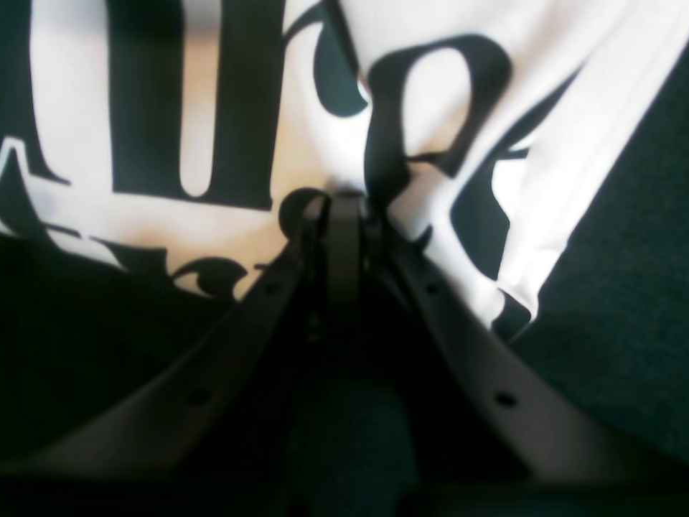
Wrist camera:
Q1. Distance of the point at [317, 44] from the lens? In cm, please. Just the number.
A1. 9.8

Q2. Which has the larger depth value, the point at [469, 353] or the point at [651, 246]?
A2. point at [651, 246]

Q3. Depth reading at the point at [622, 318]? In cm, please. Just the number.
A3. 11.0

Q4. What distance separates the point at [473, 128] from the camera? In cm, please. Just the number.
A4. 9.8

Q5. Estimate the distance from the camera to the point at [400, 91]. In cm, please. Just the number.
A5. 9.8

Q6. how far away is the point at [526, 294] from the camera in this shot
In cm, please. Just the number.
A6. 10.6

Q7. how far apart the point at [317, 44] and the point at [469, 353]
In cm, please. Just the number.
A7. 8.2

